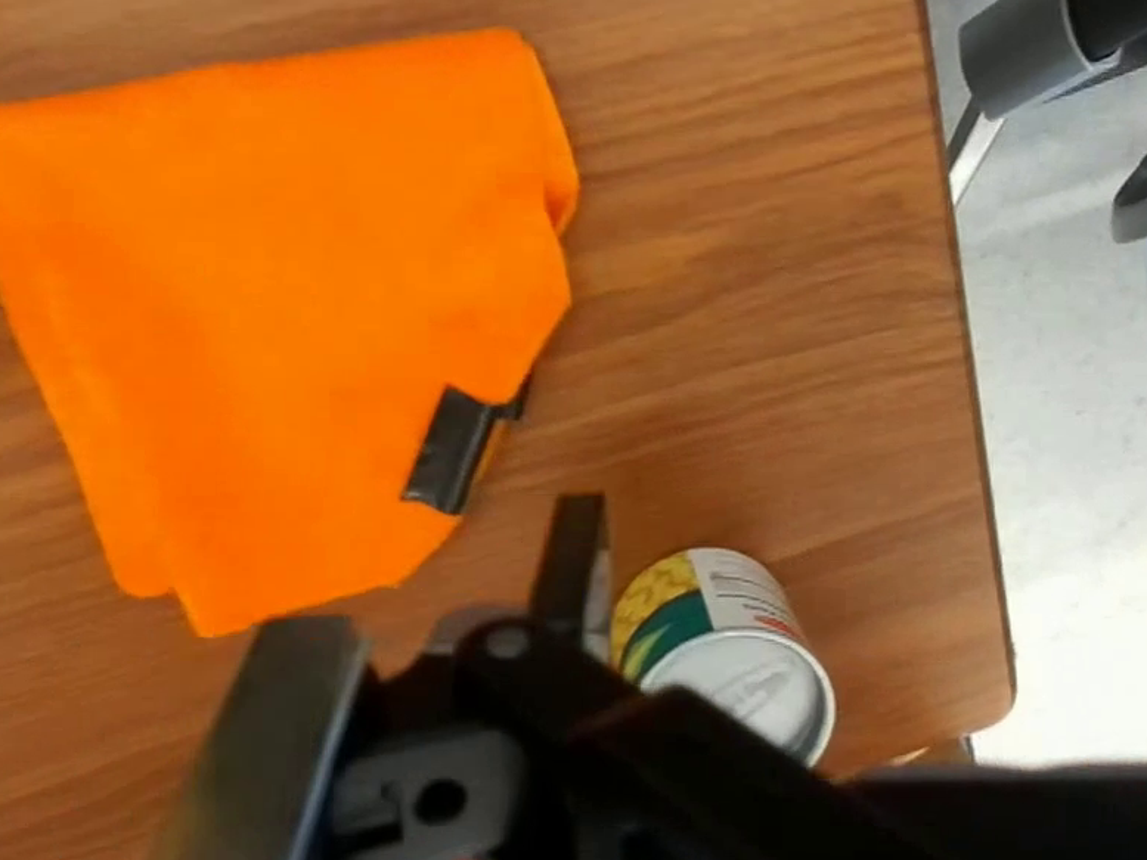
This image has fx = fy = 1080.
Should the camera swing left or right to bring the orange cloth at pixel (275, 223) toward the centre of the view?
[1] right [2] left
[2] left
Suppose a robot drags the orange cloth at pixel (275, 223) a little to the right. Relative to the image, is that toward the centre or away from the centre?
[1] toward the centre [2] away from the centre
[1] toward the centre
